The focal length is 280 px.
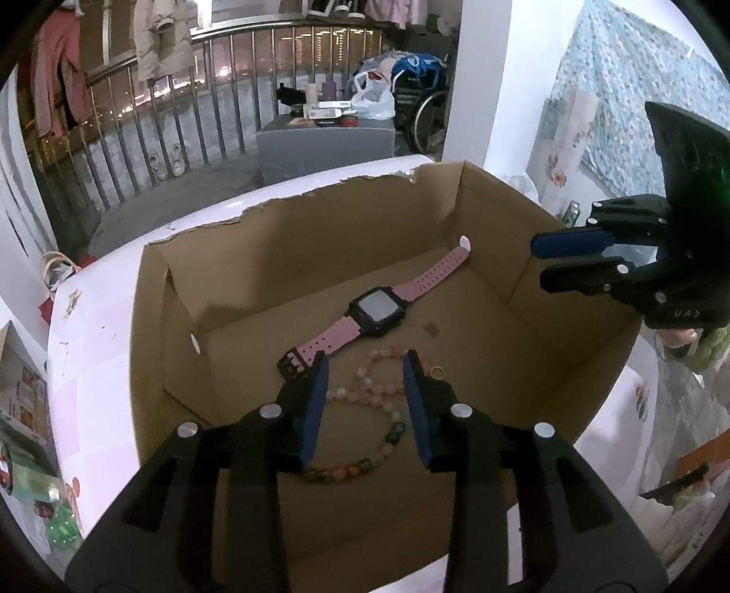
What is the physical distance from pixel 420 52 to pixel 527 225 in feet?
5.412

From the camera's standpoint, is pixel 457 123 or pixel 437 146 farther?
pixel 437 146

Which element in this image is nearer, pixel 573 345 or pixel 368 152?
pixel 573 345

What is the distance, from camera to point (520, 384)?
0.668ft

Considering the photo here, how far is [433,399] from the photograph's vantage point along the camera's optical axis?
80mm

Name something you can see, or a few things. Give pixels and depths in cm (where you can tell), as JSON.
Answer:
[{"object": "metal railing", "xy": [151, 132], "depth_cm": 122.0}, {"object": "open cardboard box", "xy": [319, 237], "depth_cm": 22.0}, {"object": "pink-strap watch", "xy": [378, 310], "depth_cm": 23.0}, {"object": "small gold ring", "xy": [437, 372]}, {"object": "white table", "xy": [91, 319]}, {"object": "grey cabinet", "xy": [326, 136], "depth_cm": 91.5}]

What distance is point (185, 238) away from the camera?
162mm

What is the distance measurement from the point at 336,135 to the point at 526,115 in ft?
3.087

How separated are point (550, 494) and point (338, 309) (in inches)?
8.68

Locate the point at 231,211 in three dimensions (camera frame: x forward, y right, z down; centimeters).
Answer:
(36.4, -19.7, -11.6)

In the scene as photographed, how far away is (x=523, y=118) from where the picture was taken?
1006mm

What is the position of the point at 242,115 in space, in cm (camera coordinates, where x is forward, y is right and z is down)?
(154.3, -87.3, -123.4)

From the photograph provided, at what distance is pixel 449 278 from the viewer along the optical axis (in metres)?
0.281

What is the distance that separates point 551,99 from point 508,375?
1.602 metres

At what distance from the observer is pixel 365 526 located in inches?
5.25

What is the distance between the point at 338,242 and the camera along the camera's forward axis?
23.3 centimetres

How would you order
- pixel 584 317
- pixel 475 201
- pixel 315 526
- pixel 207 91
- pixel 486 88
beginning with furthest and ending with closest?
1. pixel 207 91
2. pixel 486 88
3. pixel 475 201
4. pixel 584 317
5. pixel 315 526

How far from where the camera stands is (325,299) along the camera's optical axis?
0.254 m
